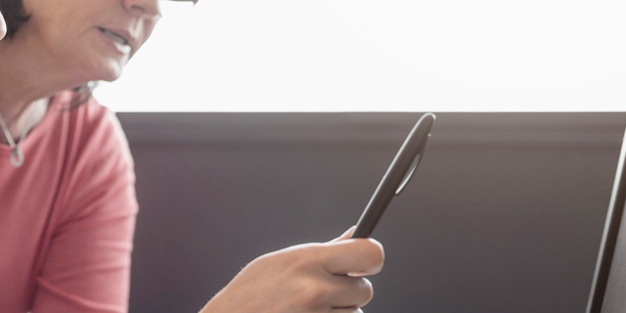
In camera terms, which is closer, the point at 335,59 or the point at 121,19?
the point at 121,19

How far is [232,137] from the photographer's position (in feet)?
5.18

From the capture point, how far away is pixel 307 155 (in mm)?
1577

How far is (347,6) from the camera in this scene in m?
1.71

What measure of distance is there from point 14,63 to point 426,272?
0.70m

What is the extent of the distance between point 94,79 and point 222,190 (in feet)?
0.96

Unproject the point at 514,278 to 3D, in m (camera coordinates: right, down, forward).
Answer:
(0.30, 0.19, 1.57)

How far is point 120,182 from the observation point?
147 cm

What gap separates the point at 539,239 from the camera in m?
1.57

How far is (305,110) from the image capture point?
62.2 inches

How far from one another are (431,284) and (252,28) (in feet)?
1.75

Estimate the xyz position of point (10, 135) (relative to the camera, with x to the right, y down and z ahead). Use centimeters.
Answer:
(-44, -3, 142)

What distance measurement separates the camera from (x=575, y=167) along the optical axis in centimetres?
156

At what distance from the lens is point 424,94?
1.66 metres

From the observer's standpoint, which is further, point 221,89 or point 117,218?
point 221,89

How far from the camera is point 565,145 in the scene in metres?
1.55

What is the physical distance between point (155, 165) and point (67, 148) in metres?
0.19

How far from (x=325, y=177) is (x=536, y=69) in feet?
1.26

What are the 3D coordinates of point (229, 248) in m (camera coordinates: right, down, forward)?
(-0.13, 0.15, 1.60)

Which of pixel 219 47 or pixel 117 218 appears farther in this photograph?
pixel 219 47

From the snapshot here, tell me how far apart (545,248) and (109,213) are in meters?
0.66
